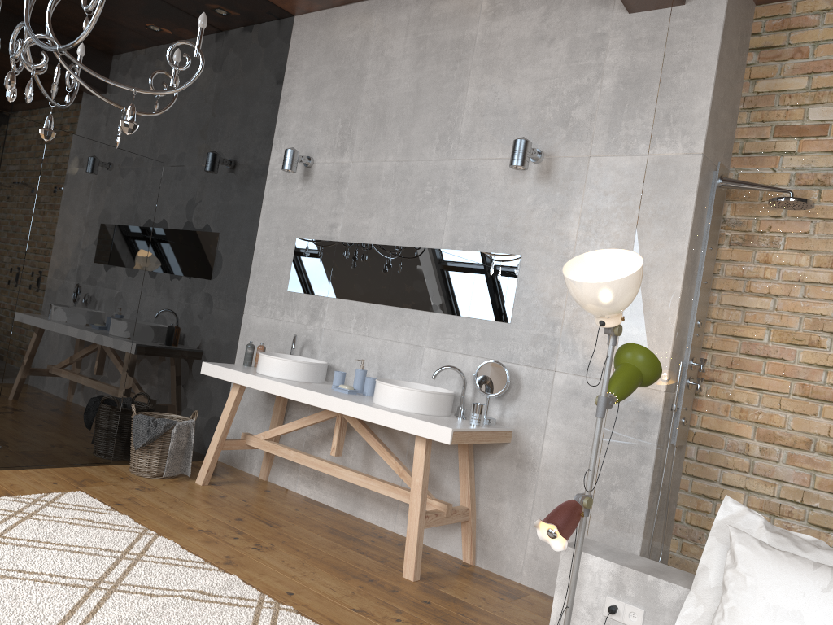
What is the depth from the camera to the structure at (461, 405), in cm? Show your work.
Edges: (434, 371), (464, 419)
True size across the view ≈ 30.6 cm
Size in the image = √((464 - 434)² + (419 - 371)²) = 57 px
Focal length ≈ 720 px
Depth = focal length · true size / size in the image = 720 · 30.6 / 57 = 386.5 cm
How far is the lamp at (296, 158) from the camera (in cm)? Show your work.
Edges: (282, 162), (314, 162)
True size across the view ≈ 21.9 cm
Size in the image = 314 - 282 = 32 px
Depth = focal length · true size / size in the image = 720 · 21.9 / 32 = 492.7 cm
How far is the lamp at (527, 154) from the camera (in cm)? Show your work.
Edges: (510, 156), (542, 156)
True size across the view ≈ 17.2 cm
Size in the image = 542 - 510 = 32 px
Depth = focal length · true size / size in the image = 720 · 17.2 / 32 = 387.0 cm
